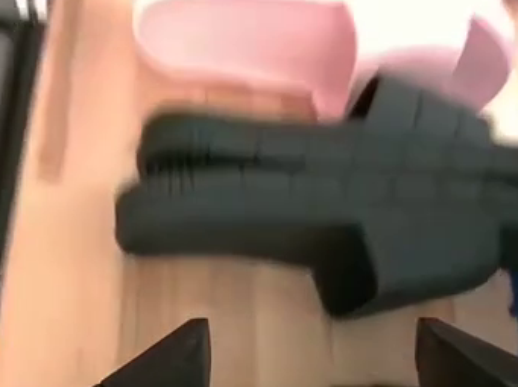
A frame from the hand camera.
1. Is the black slide at (404, 235) leftward or rightward of the gripper?
right
2. Relative move from jaws to the pale pink slide at (289, 37)? I need it in metres.
0.004 meters left / 0.074 meters up / 0.240 meters forward
3. how much further forward from fingertips to the black slide at (404, 235)
I need it in metres.
~0.126 meters
